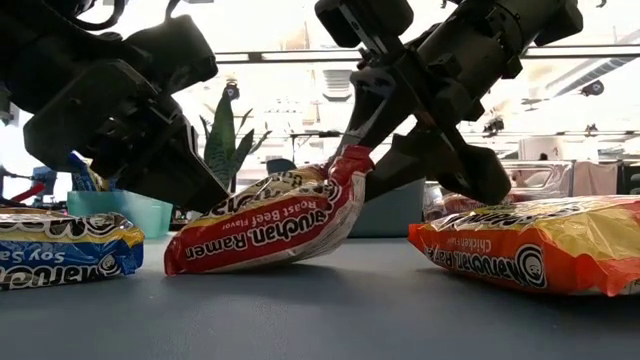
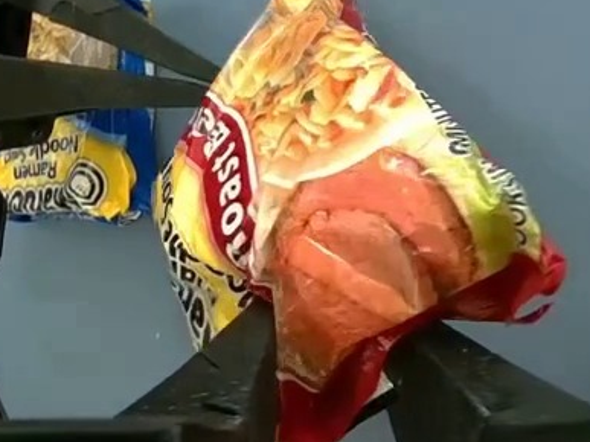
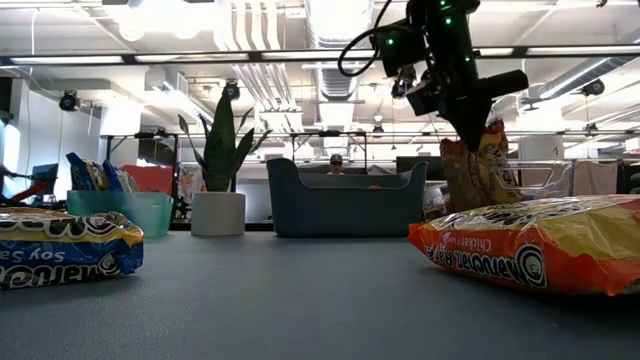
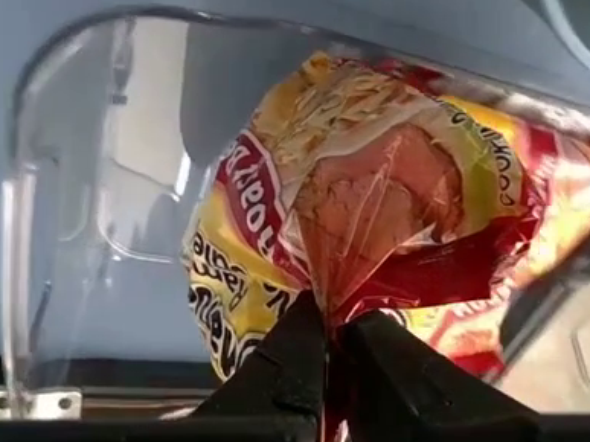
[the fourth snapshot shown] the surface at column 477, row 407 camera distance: 2.3 inches.
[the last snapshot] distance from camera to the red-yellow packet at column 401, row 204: 3.9 inches.
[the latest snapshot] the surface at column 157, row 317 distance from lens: 11.2 inches.
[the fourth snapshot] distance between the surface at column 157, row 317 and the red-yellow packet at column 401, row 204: 8.6 inches.
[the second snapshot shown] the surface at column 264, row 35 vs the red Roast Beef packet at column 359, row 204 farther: The surface at column 264, row 35.
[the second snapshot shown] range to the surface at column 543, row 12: 5.3 inches.
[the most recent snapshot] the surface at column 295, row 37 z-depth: 8.0 inches.
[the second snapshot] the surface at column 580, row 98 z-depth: 5.0 inches.
